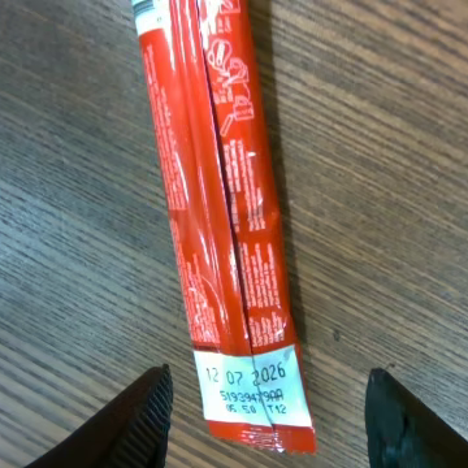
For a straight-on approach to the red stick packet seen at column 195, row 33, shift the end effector 1.7 centimeters left and 7.3 centimeters up.
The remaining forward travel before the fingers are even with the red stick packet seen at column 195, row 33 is 3.6 centimeters.
